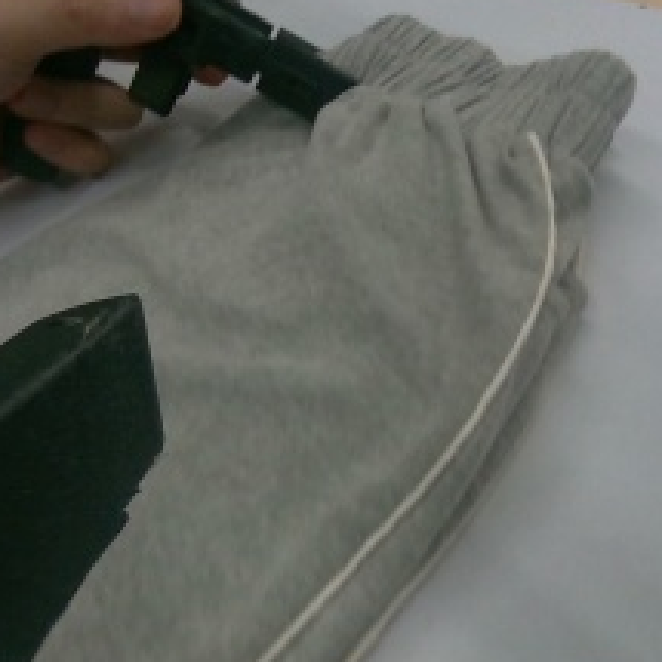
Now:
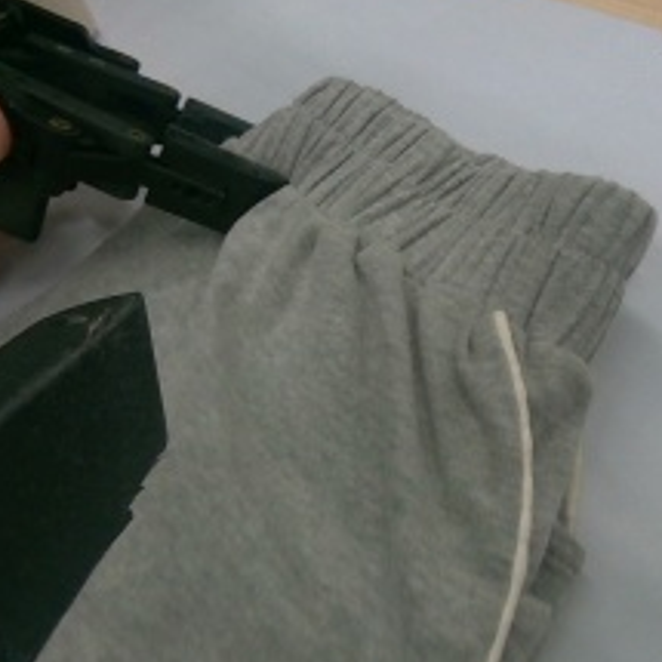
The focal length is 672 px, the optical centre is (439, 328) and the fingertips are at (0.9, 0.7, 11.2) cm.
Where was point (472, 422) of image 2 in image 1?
[513, 196]
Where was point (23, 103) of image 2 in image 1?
out of view
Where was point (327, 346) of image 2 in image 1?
[403, 163]
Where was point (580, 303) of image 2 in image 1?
[585, 128]
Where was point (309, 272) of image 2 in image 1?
[386, 128]
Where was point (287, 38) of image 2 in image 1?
[339, 8]
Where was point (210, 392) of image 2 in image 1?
[318, 203]
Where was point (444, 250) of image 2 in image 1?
[487, 110]
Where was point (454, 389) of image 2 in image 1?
[499, 179]
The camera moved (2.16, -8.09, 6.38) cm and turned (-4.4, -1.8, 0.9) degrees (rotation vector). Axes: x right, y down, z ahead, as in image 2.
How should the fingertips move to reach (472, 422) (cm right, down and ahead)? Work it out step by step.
Same point in image 1: (513, 196)
Lens distortion: small
Corrected for the turn = (513, 196) rotated by (4.4, 1.8, -0.9) degrees = (533, 139)
Parallax in y = 139 − 422 = -283 px
Pixels from centre = 139 − 328 = -189 px
Depth = (focal length × move down − pixels from centre × move ahead) / parallax = (672 × (-8.09) − (-189) × 6.38) / (-283) = (-5436.48 − (-1205.82)) / (-283) = -4230.66 / (-283) = 14.9 cm
Right of the camera = (x − centre x) × depth / focal length = (472 − 439) × 14.9 / 672 = 0.7 cm
Down from the camera = (y − centre y) × depth / focal length = (422 − 328) × 14.9 / 672 = 2.1 cm
From the fingertips = (right, down, depth) − fingertips = (0.7, 2.1, 14.9) − (0.9, 0.7, 11.2) = (-0.2, 1.4, 3.7) cm
Between the fingers? no
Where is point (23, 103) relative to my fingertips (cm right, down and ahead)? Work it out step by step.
Same point in image 1: out of view, so can't triangulate
Depth ≈ 17.7 cm
Right of the camera ≈ -11.1 cm
Down from the camera ≈ -6.0 cm
From the fingertips = (right, down, depth) − fingertips = (-11.1, -6.0, 17.7) − (0.9, 0.7, 11.2) = (-12.0, -6.7, 6.5) cm
Between the fingers? no
